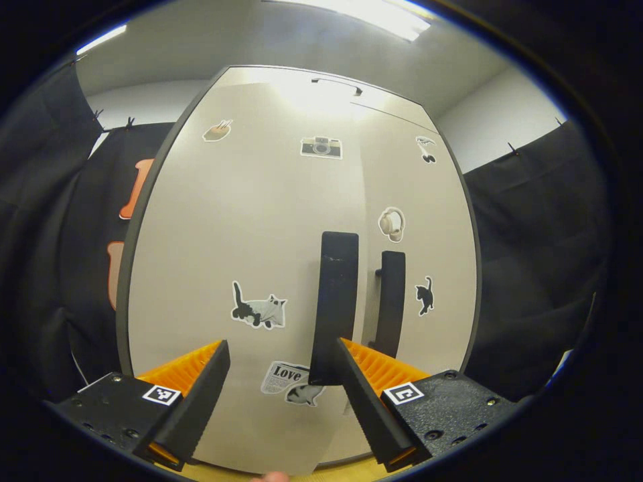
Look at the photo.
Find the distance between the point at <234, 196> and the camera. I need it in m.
0.216
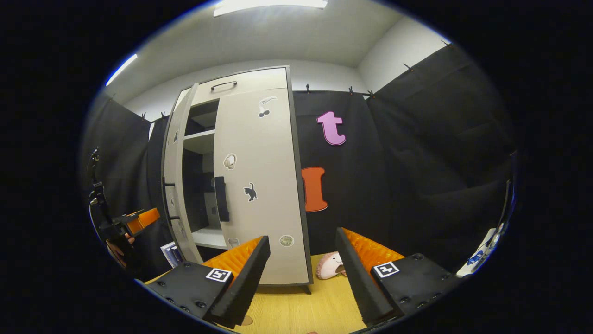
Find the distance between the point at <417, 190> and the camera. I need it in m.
0.747
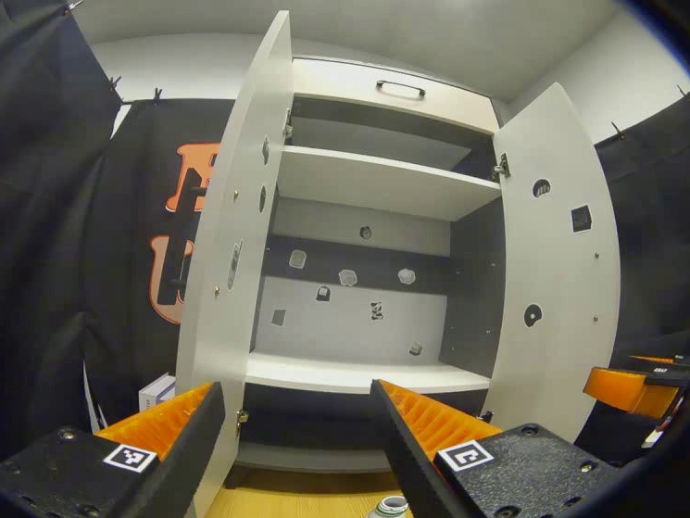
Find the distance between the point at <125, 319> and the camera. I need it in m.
0.783
